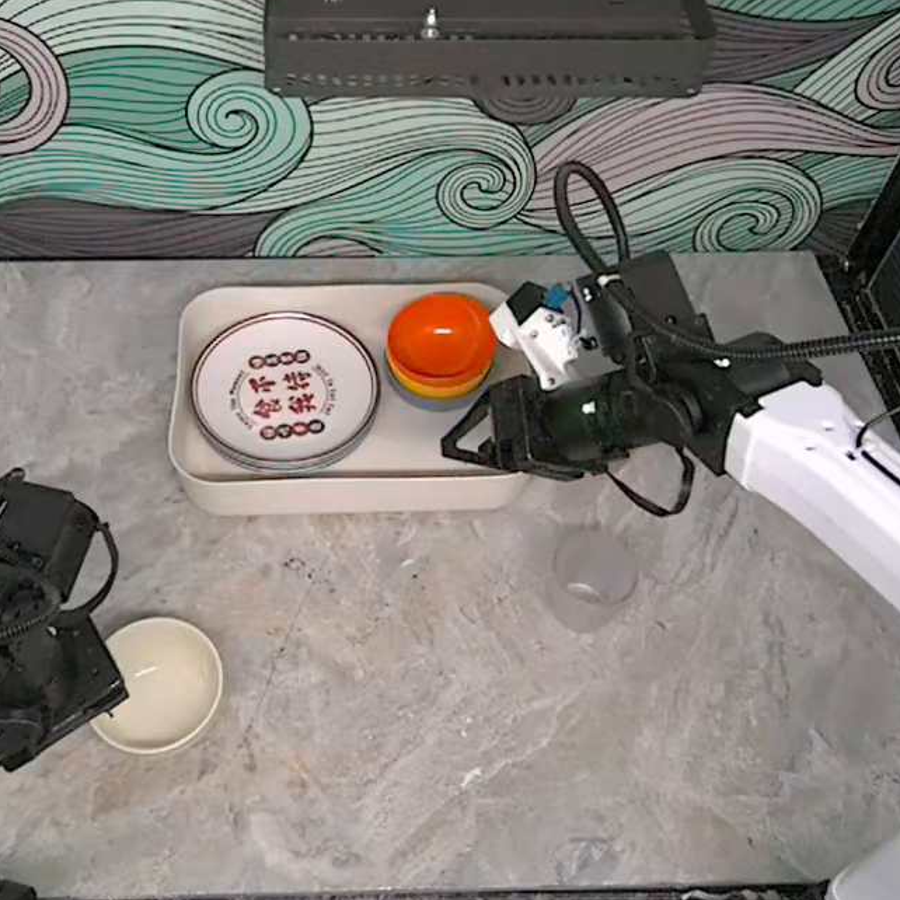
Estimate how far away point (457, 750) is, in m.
0.870
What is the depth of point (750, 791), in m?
0.845
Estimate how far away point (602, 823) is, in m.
0.830
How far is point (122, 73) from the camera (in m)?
1.101
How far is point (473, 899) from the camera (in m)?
0.817
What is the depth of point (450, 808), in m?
0.840
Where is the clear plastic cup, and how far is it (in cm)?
(590, 583), 96.5 cm
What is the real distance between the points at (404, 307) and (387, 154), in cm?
19.4
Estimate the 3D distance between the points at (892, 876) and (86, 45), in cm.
97.9
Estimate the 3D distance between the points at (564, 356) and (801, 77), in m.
0.559
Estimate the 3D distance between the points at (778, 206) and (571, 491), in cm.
48.5
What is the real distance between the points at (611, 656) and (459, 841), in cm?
21.7
